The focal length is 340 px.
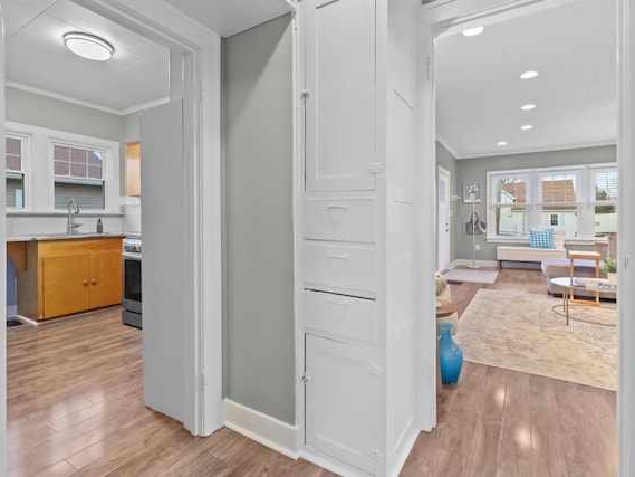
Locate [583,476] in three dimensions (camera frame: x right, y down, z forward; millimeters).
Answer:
(1161, 1040, 1507)

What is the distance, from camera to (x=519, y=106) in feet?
16.2

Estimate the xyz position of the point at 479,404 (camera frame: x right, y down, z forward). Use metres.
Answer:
(0.99, 1.02, 2.11)

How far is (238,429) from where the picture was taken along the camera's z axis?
1837 mm

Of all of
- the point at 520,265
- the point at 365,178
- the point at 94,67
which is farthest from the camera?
the point at 520,265

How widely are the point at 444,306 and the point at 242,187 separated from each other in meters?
1.58

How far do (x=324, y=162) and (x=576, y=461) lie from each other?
1815 mm

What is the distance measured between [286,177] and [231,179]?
38 cm

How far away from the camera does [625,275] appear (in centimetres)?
70

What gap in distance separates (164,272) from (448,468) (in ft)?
5.70

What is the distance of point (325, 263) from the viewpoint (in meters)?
1.57

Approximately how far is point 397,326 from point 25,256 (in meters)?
4.15

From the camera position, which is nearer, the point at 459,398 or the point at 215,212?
the point at 215,212

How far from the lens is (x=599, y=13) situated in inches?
105

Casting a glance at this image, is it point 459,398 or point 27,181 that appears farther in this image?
point 27,181

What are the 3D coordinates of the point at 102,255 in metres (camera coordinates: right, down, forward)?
(-2.60, 0.20, 4.10)

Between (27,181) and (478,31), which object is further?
(27,181)

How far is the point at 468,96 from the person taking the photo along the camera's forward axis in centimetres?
451

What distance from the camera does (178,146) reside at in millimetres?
1840

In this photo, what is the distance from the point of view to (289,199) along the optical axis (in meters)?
1.66

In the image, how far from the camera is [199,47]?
173cm

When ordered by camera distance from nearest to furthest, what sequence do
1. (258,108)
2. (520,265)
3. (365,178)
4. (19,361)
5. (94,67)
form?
(365,178) < (258,108) < (19,361) < (94,67) < (520,265)

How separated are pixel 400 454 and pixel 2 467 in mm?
1436
